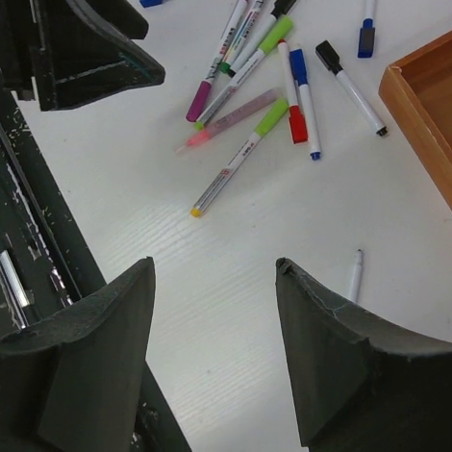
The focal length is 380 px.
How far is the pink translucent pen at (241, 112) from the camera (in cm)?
37.1
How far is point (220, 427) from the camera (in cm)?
34.0
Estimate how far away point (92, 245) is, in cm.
39.6
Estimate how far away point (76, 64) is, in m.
0.224
